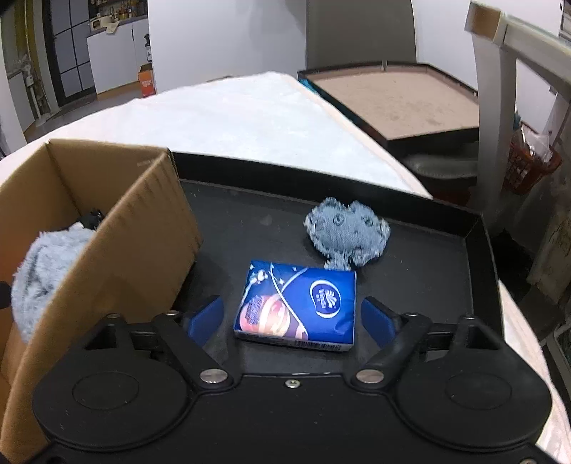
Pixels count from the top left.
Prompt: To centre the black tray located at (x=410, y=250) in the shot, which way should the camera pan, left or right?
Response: right

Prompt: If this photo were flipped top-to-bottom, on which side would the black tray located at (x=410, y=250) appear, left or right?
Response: right

